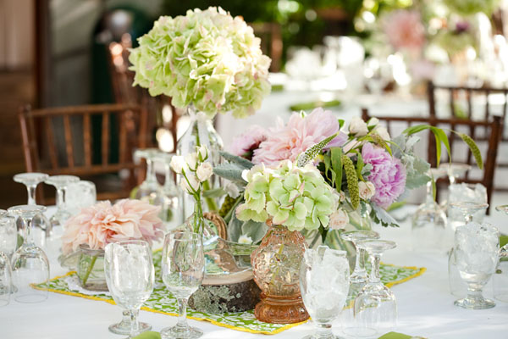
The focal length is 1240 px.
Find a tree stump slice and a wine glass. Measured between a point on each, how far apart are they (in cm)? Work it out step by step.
Tree stump slice: at (226, 293), depth: about 200.6 cm
Wine glass: at (29, 258), depth: about 207.0 cm
Offset across the image: about 33.4 cm
Depth offset = 207.0 - 200.6 = 6.4 cm
Total distance = sqrt(offset across the image^2 + depth offset^2) = sqrt(33.4^2 + 6.4^2) = 34.0 cm
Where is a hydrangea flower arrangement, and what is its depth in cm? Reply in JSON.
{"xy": [203, 63], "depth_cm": 221.9}
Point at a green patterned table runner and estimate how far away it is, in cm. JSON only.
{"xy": [222, 319], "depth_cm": 198.5}
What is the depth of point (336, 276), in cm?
179.6
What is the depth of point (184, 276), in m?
1.850
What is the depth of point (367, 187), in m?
2.024
